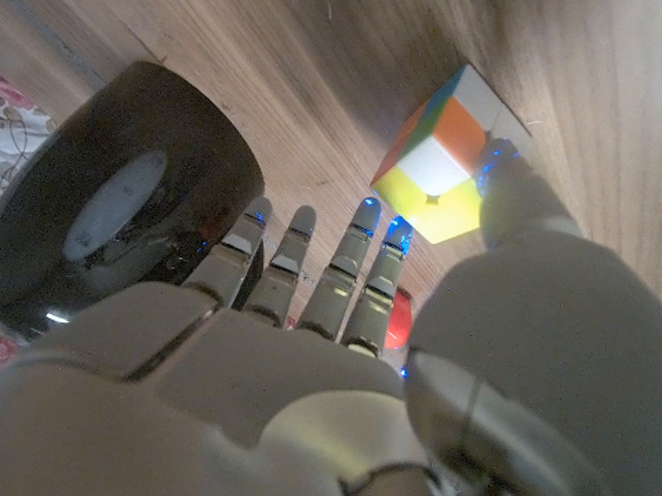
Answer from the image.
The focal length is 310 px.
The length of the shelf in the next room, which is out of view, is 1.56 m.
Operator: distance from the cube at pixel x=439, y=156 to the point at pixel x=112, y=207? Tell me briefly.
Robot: Straight line: 0.215 metres.
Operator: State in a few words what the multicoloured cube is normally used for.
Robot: Solving as a twisting puzzle
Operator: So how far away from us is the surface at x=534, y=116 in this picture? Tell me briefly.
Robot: Estimated at 0.144 metres.
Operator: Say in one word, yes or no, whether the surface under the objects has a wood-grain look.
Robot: Yes
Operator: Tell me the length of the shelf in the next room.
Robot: The shelf in the next room is 1.56 m long.
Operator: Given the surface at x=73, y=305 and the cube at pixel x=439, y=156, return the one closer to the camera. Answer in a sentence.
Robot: It looks like the cube at pixel x=439, y=156 is nearer.
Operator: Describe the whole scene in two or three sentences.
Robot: A grey robotic hand reaches over a wood-grain surface, with its thumb near a multicoloured puzzle cube. A glossy black rounded object with a grey oval on its side stands to the left, and a bit of floral-patterned material shows at the left edge. Part of a red object is visible behind the fingers.
